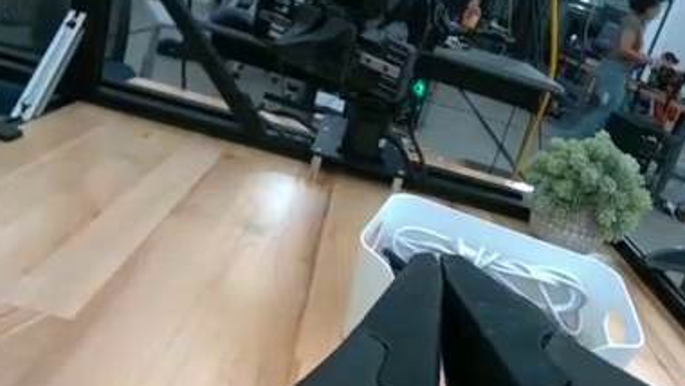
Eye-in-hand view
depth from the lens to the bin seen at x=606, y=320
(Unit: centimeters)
44.3 cm
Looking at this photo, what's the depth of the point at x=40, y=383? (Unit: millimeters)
324 mm
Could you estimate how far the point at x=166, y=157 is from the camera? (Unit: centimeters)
65.3 cm
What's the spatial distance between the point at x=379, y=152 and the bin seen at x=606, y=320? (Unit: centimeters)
39.5 cm
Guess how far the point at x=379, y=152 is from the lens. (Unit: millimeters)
773 mm
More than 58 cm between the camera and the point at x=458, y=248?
No
